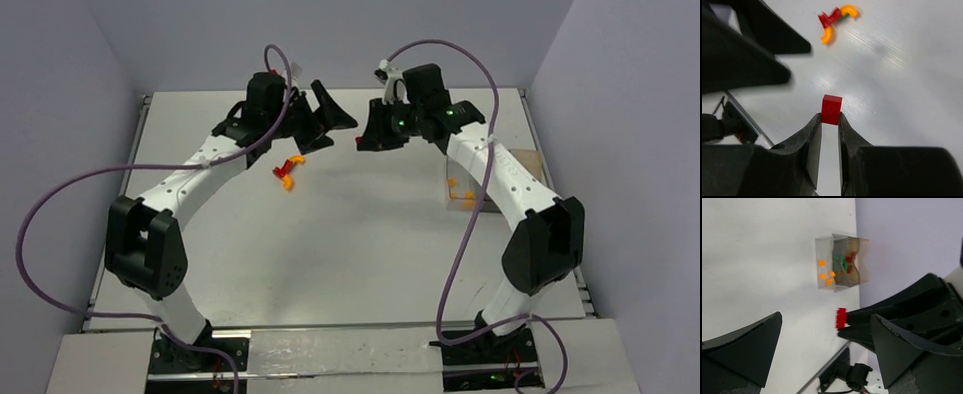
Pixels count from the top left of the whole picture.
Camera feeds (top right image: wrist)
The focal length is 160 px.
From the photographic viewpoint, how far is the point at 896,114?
325 mm

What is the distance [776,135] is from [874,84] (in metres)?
0.337

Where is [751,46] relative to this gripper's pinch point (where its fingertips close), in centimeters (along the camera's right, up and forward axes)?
(-4.0, 4.6, -6.5)

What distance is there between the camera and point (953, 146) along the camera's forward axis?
28.4cm

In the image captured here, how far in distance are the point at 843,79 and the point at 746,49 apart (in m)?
0.300

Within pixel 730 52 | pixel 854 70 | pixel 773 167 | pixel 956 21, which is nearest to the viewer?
pixel 773 167

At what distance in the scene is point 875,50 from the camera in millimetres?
338

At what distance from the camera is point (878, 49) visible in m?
0.335

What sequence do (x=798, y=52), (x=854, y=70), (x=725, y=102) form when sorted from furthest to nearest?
1. (x=725, y=102)
2. (x=854, y=70)
3. (x=798, y=52)

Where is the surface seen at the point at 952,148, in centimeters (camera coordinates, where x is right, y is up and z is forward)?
(21.0, -9.2, 28.4)

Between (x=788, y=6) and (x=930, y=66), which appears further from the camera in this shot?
(x=788, y=6)

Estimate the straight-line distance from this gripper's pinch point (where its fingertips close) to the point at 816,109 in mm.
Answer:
272

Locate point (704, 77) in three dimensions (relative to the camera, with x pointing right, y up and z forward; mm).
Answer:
(-71, 11, 86)

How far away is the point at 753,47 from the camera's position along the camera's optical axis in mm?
85

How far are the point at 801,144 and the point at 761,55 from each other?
0.052m

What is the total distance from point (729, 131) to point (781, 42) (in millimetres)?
482

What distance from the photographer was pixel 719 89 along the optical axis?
0.090m

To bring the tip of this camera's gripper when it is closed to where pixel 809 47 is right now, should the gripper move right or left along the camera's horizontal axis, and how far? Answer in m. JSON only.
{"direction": "left", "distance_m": 0.023}

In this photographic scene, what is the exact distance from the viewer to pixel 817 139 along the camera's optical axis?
3.39 inches

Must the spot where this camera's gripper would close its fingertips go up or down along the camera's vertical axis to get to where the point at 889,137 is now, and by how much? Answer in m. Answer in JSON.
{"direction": "down", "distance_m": 0.066}

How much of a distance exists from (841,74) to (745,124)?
0.391m

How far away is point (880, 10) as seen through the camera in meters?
0.327

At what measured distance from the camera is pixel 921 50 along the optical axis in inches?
11.73

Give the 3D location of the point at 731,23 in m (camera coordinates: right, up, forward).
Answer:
(-0.352, 0.250, 0.535)

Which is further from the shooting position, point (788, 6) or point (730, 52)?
point (788, 6)

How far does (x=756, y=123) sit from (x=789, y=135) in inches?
5.75

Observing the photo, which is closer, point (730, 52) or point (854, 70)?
point (730, 52)
